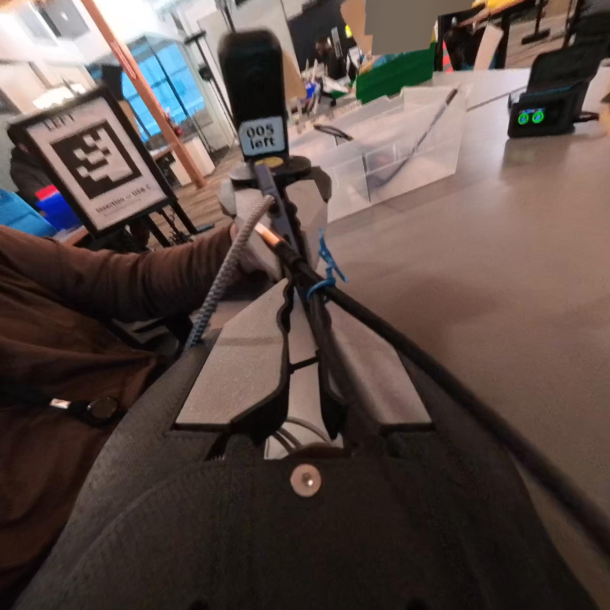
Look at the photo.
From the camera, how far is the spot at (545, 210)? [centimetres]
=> approximately 27.3 centimetres
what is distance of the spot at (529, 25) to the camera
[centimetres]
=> approximately 429.2 centimetres
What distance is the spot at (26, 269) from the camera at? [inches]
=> approximately 13.5 inches
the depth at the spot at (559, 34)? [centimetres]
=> approximately 378.8 centimetres
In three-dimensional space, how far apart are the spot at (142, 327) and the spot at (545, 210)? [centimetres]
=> approximately 64.7 centimetres
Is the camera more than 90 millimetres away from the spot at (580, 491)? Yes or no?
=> yes
